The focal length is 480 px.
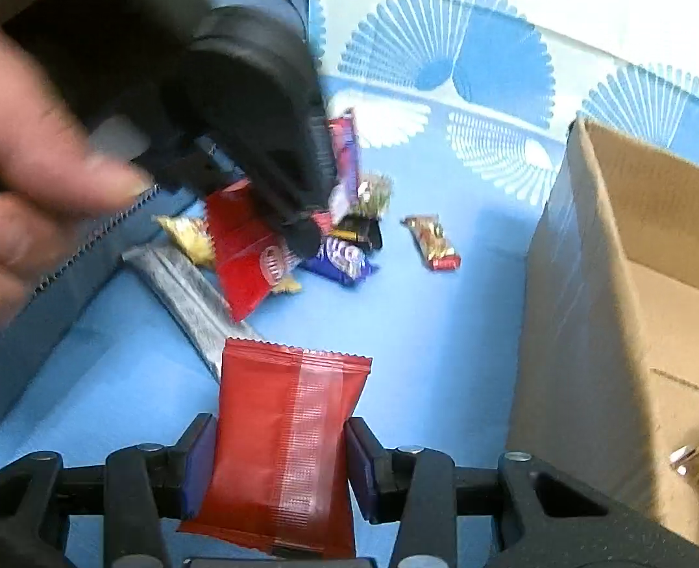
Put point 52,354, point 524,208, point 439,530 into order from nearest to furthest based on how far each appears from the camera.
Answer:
1. point 439,530
2. point 52,354
3. point 524,208

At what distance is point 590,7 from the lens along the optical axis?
47.6cm

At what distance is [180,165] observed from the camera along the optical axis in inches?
7.94

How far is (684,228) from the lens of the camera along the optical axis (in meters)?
0.336

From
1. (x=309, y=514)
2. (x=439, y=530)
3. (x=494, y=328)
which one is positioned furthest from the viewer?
(x=494, y=328)

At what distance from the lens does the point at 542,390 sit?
0.745 feet

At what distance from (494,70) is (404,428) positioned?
47.4 cm

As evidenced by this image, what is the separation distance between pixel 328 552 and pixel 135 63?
13.4 centimetres

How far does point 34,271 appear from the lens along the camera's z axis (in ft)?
0.337

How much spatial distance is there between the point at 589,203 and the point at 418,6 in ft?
1.393

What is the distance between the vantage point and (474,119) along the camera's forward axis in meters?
0.574

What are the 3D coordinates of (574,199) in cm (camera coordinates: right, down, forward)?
(13.7, -5.2, 26.8)

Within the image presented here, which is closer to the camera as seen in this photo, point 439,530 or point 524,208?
point 439,530

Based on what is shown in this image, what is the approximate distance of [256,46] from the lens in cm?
10.9

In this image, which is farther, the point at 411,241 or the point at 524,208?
the point at 524,208

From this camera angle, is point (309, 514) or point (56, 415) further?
point (56, 415)

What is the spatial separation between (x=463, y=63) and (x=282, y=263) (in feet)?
1.485

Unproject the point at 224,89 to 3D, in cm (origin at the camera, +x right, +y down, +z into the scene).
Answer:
(-3.1, -5.2, 11.7)

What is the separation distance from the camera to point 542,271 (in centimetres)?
31.5

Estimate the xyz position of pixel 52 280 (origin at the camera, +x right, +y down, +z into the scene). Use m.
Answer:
(-0.178, -0.004, 0.254)

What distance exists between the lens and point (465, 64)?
0.551 metres

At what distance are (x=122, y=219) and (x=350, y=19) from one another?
0.411m

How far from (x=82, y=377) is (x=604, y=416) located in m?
0.263
